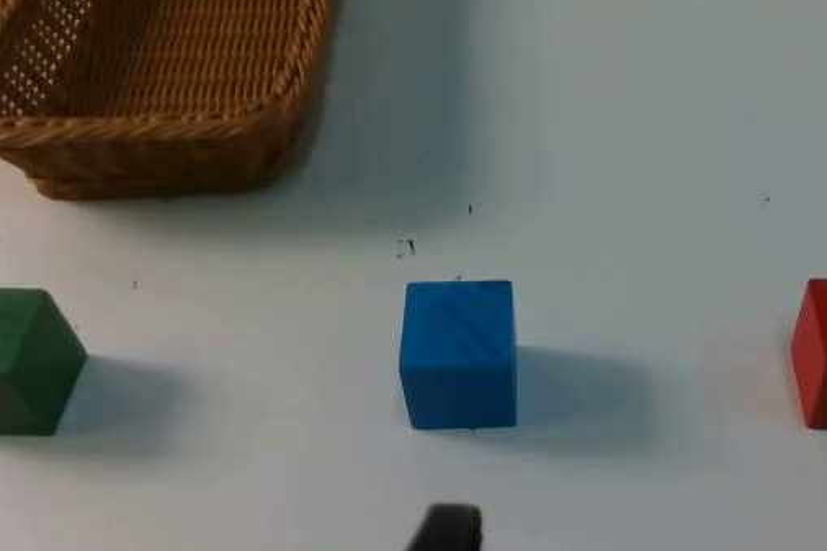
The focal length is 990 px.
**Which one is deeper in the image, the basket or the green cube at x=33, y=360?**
basket

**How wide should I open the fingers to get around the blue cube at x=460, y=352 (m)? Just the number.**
0.050

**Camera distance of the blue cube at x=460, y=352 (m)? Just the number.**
0.429

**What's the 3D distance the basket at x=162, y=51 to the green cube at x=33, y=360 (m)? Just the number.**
0.282

